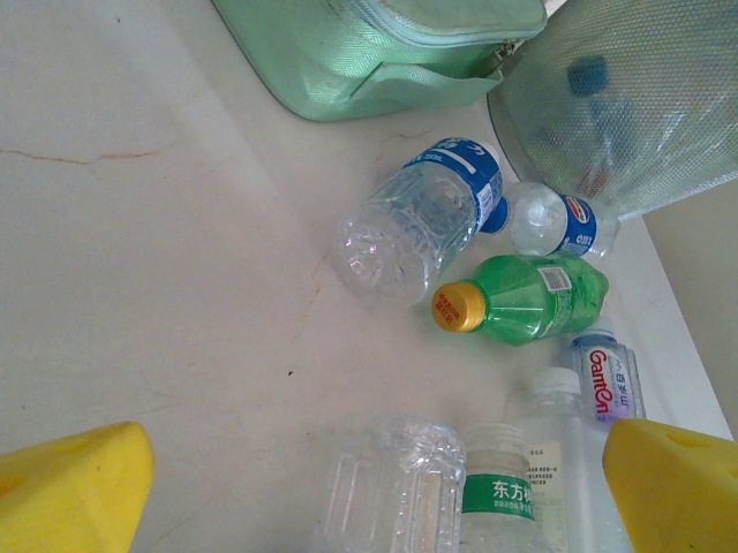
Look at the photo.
With respect to the green bottle seen at (521, 300), the blue-capped bottle seen at (406, 233) is positioned to the left in the frame.
Vertical direction in the photo, the green label seen at (488, 492) to the green bottle seen at (521, 300): up.
Vertical direction in the photo, the blue-capped bottle seen at (406, 233) to the green label seen at (488, 492): down.
